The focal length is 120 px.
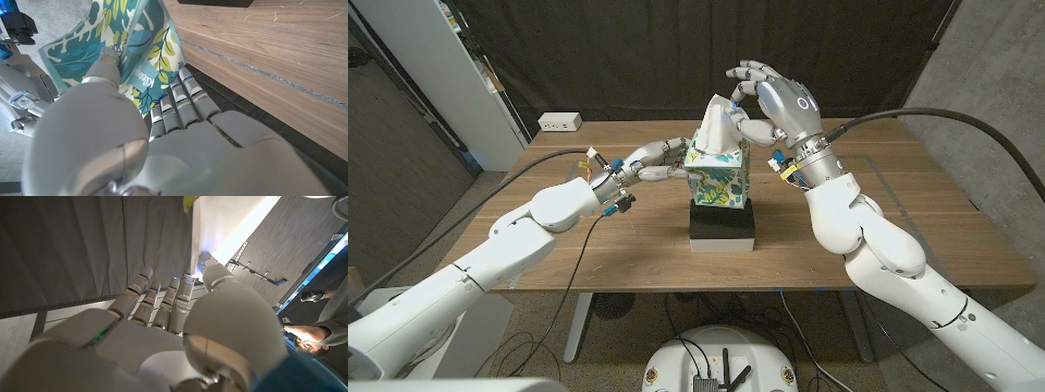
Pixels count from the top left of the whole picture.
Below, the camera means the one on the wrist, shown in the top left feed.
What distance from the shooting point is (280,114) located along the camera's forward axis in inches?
17.98

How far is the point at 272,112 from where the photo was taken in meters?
0.50

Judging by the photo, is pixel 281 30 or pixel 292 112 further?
pixel 292 112

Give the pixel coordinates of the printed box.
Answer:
(145,44)

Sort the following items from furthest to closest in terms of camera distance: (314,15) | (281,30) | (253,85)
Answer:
1. (253,85)
2. (281,30)
3. (314,15)

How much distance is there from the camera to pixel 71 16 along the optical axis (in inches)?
26.98

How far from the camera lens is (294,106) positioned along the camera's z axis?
1.185ft

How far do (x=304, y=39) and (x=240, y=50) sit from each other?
0.511ft

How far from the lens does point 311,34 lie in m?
0.20

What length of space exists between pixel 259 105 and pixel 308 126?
0.541 feet

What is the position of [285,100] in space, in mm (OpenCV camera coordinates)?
(350, 0, 373)

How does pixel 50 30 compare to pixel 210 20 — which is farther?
pixel 50 30

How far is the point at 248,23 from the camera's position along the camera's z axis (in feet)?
0.88

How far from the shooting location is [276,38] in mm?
244

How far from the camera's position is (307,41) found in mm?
209

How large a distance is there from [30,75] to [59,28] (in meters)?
0.68

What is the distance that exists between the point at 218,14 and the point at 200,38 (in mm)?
165

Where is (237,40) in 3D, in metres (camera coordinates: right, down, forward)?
(0.182, -0.152, 0.333)
